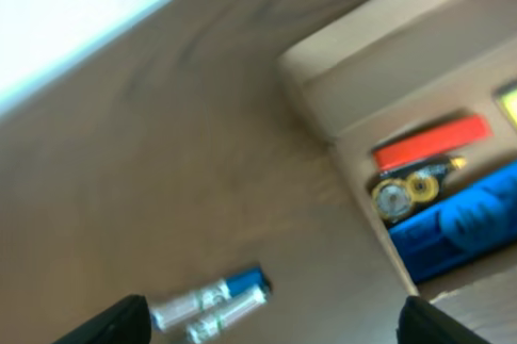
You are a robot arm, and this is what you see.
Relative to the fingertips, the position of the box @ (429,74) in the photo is higher.
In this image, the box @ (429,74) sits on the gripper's right.
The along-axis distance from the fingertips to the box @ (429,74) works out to 211 mm.
